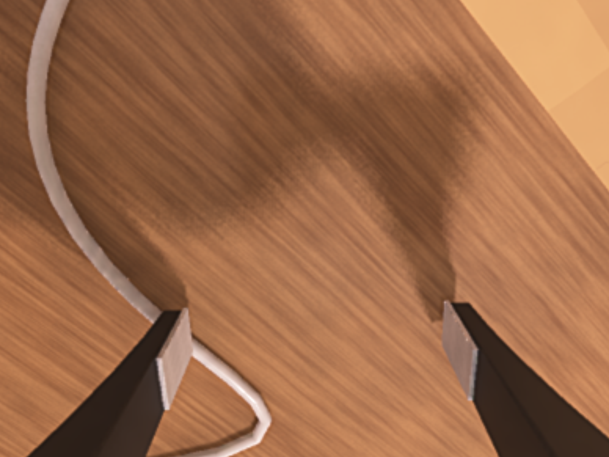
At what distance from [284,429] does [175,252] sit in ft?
0.243

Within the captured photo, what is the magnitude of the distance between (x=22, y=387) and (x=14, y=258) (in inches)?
1.88

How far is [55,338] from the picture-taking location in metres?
0.140

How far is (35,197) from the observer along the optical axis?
4.79 inches

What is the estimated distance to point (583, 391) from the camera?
14.4 centimetres

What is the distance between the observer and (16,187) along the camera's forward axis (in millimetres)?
121

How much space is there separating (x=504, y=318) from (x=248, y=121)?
9.8cm

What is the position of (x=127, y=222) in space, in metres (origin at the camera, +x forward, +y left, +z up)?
(0.124, 0.050, 0.002)

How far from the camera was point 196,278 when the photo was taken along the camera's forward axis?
0.428 feet

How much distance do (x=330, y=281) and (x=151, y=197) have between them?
2.25 inches

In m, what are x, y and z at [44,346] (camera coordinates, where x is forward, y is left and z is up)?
(0.141, 0.082, -0.037)

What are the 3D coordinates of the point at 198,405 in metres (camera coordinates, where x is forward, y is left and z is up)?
(0.149, 0.036, -0.059)

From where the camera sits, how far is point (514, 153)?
113 mm

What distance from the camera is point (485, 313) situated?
0.133m

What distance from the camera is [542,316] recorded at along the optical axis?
0.133 meters

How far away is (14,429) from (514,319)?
0.171 meters

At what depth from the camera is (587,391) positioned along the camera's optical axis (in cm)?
14.4
